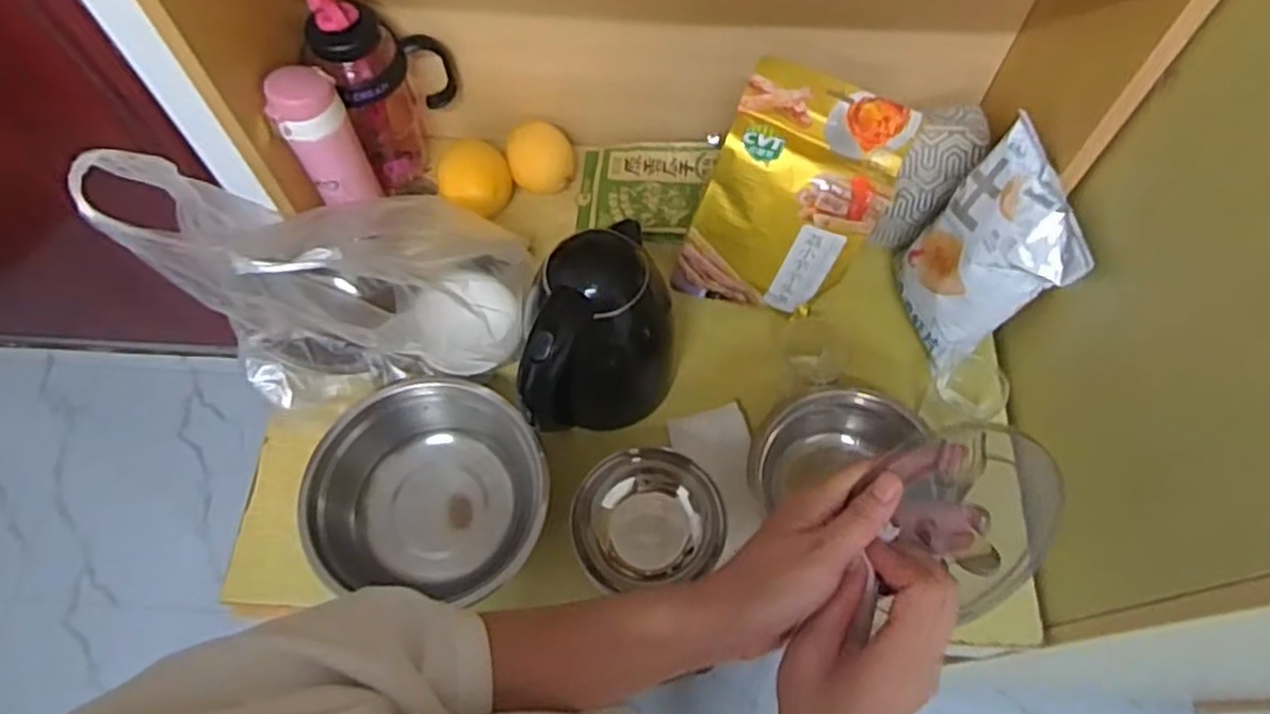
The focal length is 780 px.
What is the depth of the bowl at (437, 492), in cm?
78.7
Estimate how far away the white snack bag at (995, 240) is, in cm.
77.7
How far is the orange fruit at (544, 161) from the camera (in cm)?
95.9
